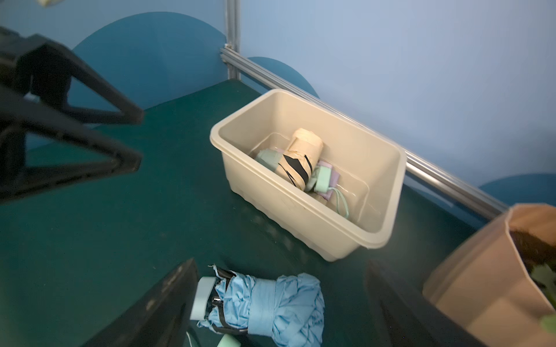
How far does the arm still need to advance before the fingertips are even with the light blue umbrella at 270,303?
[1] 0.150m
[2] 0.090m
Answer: [2] 0.090m
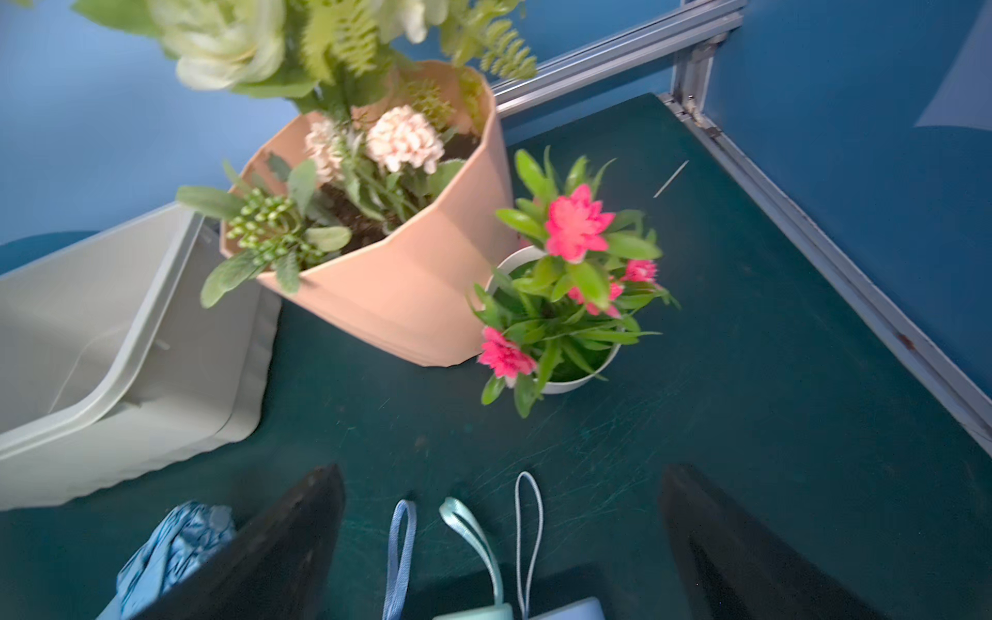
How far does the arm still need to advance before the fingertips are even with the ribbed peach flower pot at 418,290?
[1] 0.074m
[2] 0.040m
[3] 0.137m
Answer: [3] 0.137m
